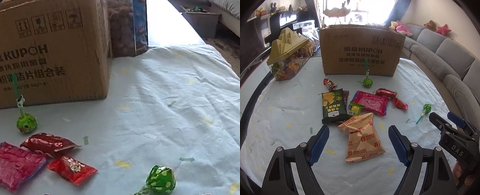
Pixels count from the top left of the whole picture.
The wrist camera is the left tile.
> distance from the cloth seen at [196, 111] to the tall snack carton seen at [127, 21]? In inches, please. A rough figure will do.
approximately 8 in
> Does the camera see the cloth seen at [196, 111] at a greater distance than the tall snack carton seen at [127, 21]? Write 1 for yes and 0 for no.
0
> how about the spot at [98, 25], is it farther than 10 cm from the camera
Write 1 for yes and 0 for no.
1
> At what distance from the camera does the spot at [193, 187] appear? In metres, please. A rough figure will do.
approximately 0.18 m
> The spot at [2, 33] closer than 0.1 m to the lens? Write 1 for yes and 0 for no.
0
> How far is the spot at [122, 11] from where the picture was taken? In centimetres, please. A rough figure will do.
approximately 38 cm
